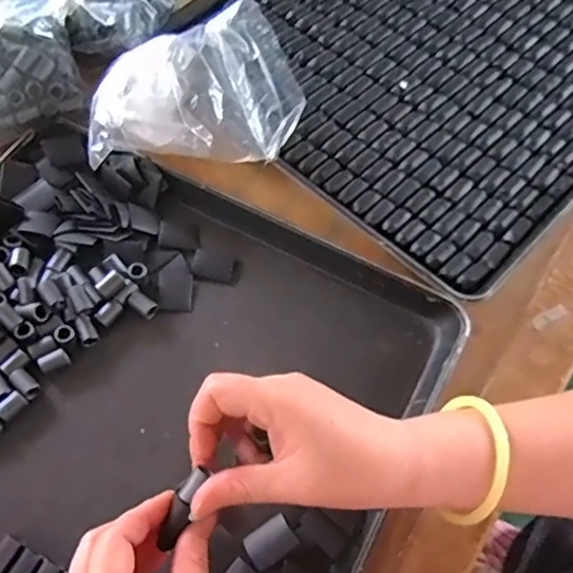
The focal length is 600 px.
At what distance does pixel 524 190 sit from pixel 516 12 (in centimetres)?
21.9

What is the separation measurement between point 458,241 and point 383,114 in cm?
14.3

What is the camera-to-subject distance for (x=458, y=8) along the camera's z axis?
0.64 m

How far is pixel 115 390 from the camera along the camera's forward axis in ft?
1.39

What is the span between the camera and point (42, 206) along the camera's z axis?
18.91 inches

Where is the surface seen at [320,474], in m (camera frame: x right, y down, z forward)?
(0.017, 0.095, 0.296)

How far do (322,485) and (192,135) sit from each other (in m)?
0.32

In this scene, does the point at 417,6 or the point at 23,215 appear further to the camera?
the point at 417,6

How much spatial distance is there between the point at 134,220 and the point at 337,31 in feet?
0.94

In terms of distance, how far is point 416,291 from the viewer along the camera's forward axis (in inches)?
18.37

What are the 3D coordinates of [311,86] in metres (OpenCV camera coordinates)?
(0.022, -0.181, 0.572)

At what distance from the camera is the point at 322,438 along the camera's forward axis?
0.974 ft

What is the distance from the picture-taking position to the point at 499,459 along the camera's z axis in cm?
31.9

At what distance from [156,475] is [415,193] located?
0.31 metres

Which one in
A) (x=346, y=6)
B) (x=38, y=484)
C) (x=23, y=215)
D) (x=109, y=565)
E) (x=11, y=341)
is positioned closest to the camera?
(x=109, y=565)

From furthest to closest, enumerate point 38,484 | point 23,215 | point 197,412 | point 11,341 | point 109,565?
point 23,215 > point 11,341 > point 38,484 > point 197,412 > point 109,565

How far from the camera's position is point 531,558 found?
1.623ft

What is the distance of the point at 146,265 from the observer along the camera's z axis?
0.47m

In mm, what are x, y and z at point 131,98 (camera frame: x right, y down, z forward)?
(-123, -147, 484)

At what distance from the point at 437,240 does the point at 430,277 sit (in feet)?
0.14

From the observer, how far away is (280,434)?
298 millimetres

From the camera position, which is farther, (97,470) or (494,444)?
(97,470)

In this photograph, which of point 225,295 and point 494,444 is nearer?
point 494,444
